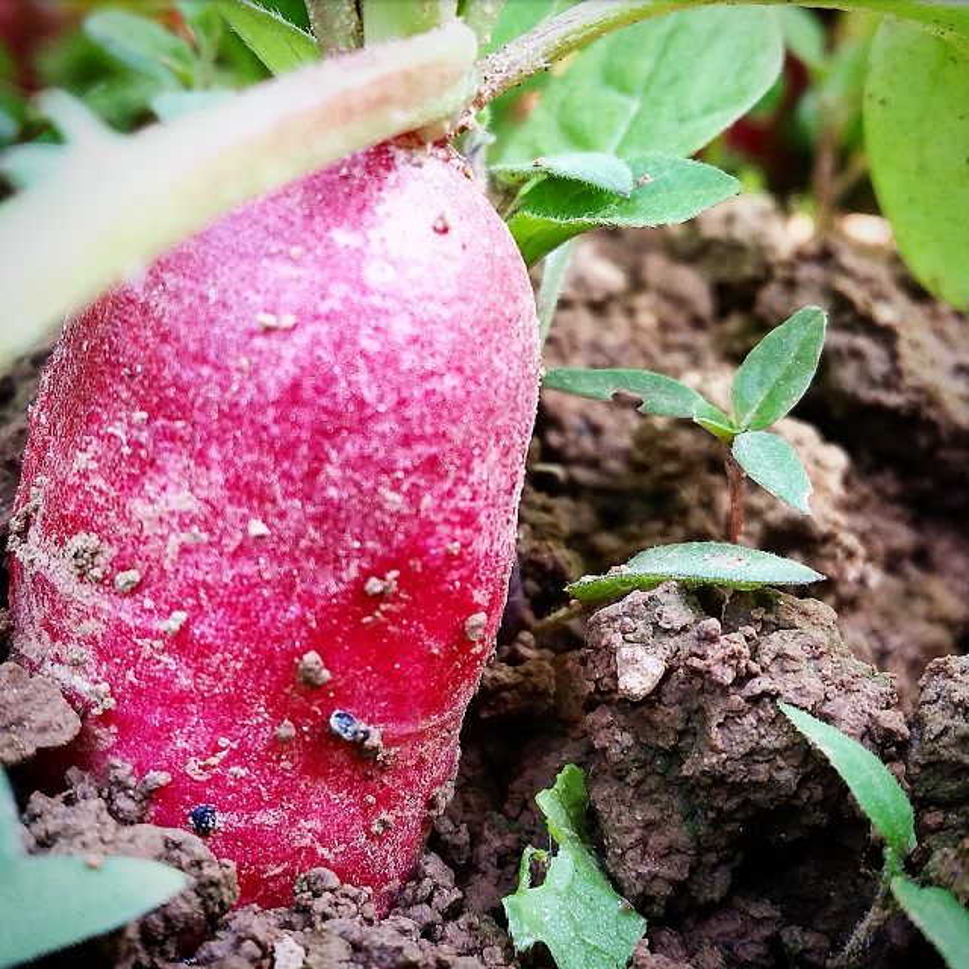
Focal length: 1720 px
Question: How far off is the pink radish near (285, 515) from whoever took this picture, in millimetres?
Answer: ~131 mm

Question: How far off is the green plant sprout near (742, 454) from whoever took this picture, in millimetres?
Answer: ~149 mm

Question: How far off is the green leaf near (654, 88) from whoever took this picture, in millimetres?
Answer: ~183 mm

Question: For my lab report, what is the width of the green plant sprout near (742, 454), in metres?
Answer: ~0.025 m

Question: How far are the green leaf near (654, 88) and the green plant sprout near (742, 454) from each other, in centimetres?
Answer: ~5.3 cm

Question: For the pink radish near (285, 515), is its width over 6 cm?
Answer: no

